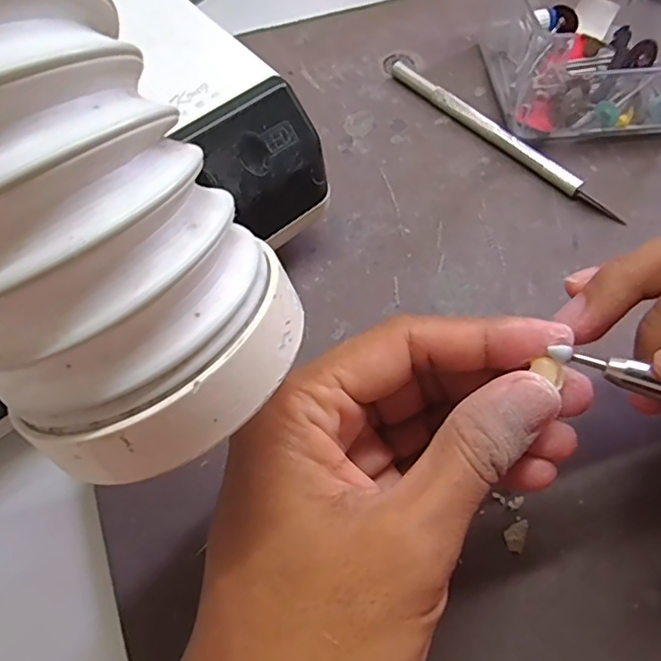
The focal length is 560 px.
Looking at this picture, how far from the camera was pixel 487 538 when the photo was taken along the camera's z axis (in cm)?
18.6

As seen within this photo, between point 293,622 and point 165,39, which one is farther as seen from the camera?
point 165,39

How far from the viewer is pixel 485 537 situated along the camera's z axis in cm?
18.6

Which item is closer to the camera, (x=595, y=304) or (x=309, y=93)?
(x=595, y=304)

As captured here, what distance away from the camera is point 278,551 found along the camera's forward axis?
0.126 m

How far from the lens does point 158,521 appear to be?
0.190 meters

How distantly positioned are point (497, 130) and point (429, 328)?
0.531 feet

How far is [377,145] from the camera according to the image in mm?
271

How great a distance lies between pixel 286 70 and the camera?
29.8 centimetres

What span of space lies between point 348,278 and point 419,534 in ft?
0.429

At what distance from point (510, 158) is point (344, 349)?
0.166m

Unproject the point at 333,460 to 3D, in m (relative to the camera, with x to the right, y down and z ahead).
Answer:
(0.001, 0.032, 0.142)

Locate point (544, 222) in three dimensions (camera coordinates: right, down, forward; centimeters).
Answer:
(9.7, -4.9, 24.9)

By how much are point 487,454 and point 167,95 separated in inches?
6.09

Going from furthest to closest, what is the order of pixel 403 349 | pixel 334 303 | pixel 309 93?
1. pixel 309 93
2. pixel 334 303
3. pixel 403 349

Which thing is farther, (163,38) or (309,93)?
(309,93)

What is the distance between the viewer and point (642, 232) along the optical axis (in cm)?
24.4

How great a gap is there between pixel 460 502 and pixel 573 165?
19.5 cm

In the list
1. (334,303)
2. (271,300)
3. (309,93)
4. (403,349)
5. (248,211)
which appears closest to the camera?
(271,300)

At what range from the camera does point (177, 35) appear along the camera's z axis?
205 millimetres

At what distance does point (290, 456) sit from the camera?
0.450ft

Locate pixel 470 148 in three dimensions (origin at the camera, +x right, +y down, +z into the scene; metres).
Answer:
(0.069, -0.090, 0.270)
